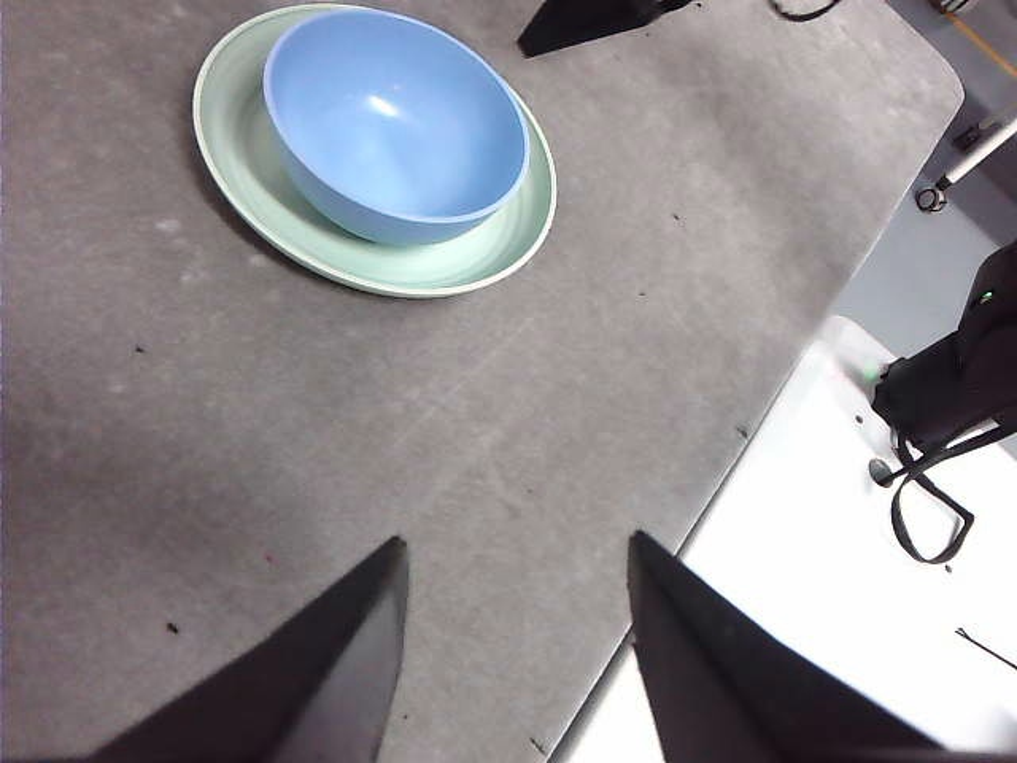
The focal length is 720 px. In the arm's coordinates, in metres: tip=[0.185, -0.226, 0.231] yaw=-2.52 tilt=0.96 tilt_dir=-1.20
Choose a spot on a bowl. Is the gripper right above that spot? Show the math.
Bowl: pixel (399, 120)
Spot straight below the gripper: (351, 718)
Error right in the picture ≈ -0.015 m, ignoring height (the point only appears right of the landing spot because of the viewpoint)
Error up in the picture ≈ 0.314 m
Picture right, in the arm's axes = (cos(yaw), sin(yaw)) = (cos(-2.52), sin(-2.52)) = (-0.813, -0.582)
Picture up, in the arm's axes = (-sin(yaw), cos(yaw)) = (0.582, -0.813)
Move = error right · picture right + error up · picture up = -0.015 · (-0.813, -0.582) + 0.314 · (0.582, -0.813) = (0.195, -0.247) m
Goal = tip + move = (0.185, -0.226) + (0.195, -0.247) = (0.380, -0.473) m
Distance to move = √(0.195² + (-0.247)²) = 0.315 m
Lined up (within 0.02 m)? 0.315 ≥ 0.02, so no
